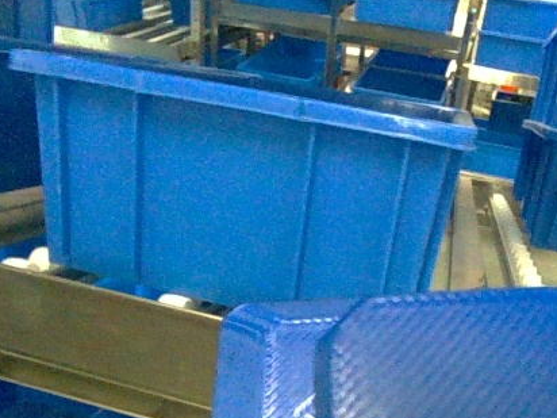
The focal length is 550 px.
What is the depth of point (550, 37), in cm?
83.9
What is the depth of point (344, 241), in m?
0.40
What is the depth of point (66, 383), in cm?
40.6
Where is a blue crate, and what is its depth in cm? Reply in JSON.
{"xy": [341, 180], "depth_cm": 38.8}
